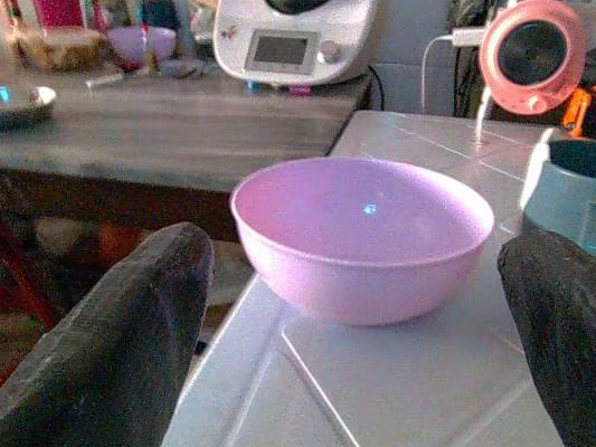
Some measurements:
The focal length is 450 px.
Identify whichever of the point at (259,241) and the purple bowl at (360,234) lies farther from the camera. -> The purple bowl at (360,234)
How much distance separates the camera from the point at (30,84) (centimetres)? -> Roughly 82.5 centimetres
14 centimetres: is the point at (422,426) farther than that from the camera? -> Yes
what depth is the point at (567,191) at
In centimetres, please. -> Roughly 20.8 centimetres
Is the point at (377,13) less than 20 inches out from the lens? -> No
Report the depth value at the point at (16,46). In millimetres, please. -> Roughly 860 millimetres
